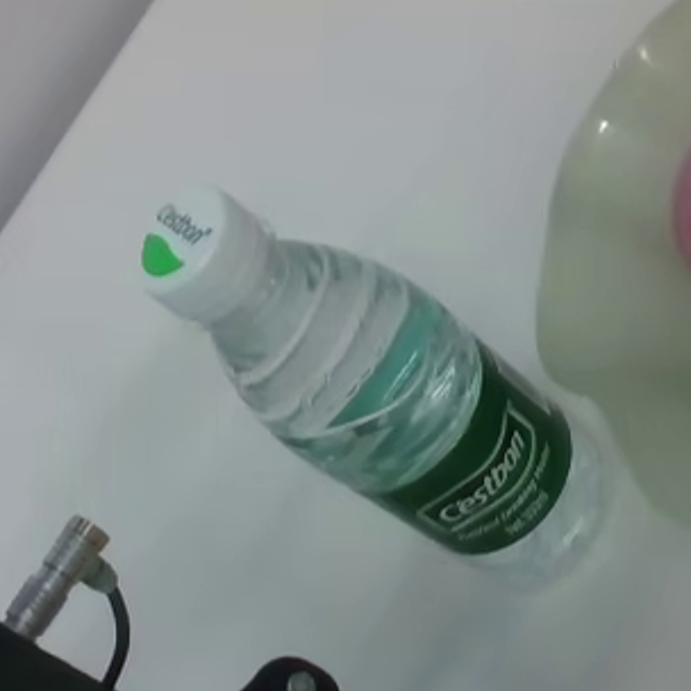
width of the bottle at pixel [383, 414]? Around 58 millimeters
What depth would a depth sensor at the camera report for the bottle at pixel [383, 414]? Around 372 millimeters
